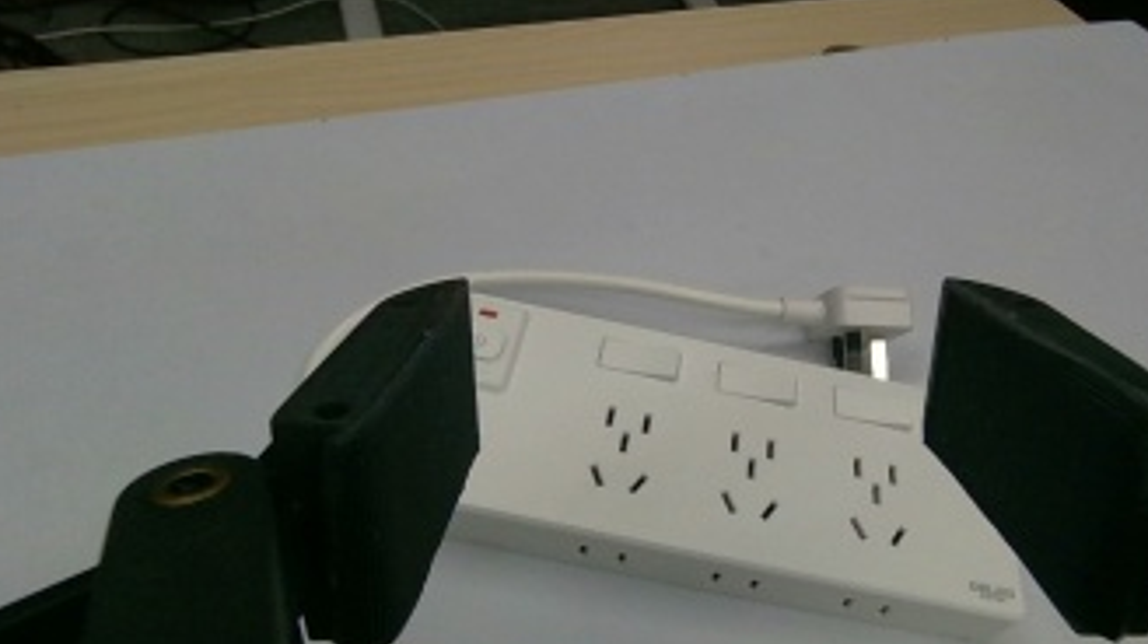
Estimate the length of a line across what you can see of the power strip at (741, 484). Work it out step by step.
Actual size ≈ 8.7 cm
Edges: (719, 590), (768, 357)
Size in the image = √((768 - 719)² + (590 - 357)²) = 238 px
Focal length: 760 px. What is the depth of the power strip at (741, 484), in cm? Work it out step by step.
Depth = focal length · actual size / size in the image = 760 · 8.7 / 238 = 27.8 cm
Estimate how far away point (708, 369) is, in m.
0.282
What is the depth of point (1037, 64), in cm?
51.8
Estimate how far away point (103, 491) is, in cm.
24.6
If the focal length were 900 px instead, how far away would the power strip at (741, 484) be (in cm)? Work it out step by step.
Depth = focal length · actual size / size in the image = 900 · 8.7 / 238 = 32.9 cm
